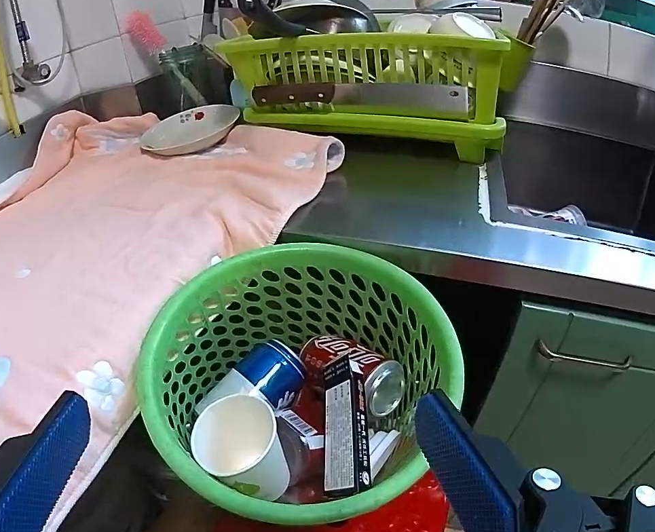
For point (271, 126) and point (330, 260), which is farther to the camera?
point (271, 126)

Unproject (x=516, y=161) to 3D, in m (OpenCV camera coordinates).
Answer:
(0.377, -0.203, 0.746)

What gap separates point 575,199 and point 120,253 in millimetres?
814

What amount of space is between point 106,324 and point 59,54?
0.702 meters

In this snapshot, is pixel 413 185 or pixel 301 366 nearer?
pixel 301 366

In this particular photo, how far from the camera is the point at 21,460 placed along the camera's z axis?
6.4cm

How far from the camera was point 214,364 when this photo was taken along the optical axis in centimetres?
43.0

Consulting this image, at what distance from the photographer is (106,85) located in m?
0.735

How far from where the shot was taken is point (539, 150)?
2.367ft

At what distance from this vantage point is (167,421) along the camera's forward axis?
0.287 metres

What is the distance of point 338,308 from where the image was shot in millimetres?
457

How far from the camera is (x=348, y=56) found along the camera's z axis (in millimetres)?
509

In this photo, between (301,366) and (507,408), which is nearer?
(301,366)

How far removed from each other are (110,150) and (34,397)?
0.598m

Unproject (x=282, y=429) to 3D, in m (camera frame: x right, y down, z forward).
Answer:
(-0.036, 0.146, 0.351)

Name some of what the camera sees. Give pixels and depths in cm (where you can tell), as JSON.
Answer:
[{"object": "blue can", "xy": [268, 370], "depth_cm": 38.5}, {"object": "dark carton", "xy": [343, 435], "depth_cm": 33.9}, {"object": "green perforated basket", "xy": [444, 340], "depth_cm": 34.7}, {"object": "steel sink", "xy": [618, 197]}, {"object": "white paper cup", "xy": [241, 445], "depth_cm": 28.5}, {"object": "red can", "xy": [343, 349]}]

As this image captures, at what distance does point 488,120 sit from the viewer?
512 millimetres

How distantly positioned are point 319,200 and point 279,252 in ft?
0.332
